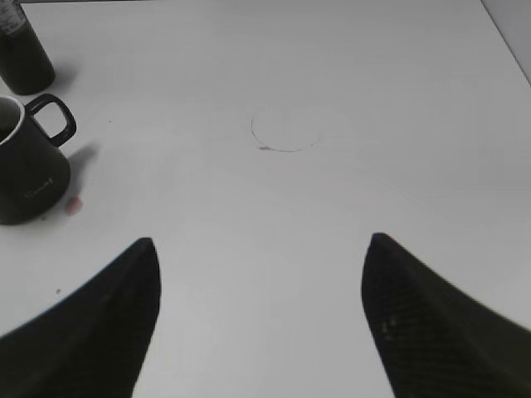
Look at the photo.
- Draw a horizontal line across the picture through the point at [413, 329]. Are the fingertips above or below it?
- above
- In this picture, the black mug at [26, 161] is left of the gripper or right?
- left
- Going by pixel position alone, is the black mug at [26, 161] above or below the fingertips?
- above
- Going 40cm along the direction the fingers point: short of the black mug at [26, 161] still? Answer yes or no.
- no
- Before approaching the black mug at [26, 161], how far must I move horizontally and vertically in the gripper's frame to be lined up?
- left by 19.5cm, then down by 5.2cm
